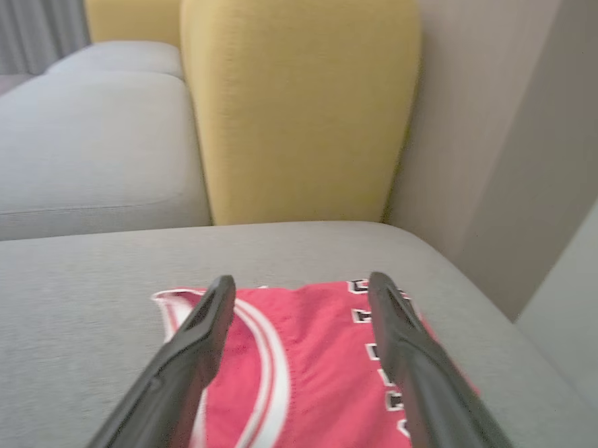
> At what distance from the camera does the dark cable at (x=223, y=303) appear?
I don't see any dark cable in this image.
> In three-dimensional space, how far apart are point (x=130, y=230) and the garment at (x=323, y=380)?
0.446 m
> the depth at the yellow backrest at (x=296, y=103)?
0.465 m
